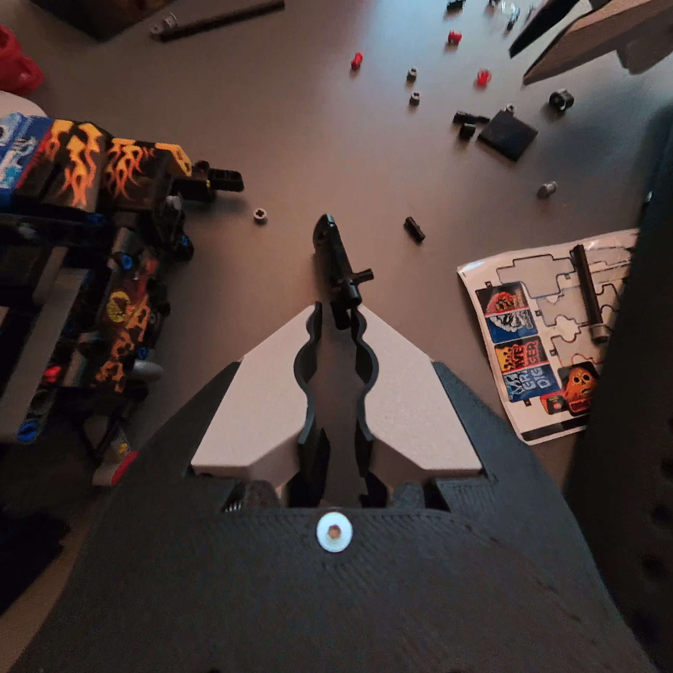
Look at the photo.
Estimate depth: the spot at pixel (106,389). Roughly 93 millimeters from the viewpoint.
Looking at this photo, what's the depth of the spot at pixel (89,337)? It's roughly 86 millimeters from the lens.
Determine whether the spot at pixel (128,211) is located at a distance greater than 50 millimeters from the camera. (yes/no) yes
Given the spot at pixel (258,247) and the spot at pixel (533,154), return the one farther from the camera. The spot at pixel (533,154) is further away.
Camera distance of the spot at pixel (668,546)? About 121 millimeters from the camera.
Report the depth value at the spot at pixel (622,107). Maybe 218 millimeters.
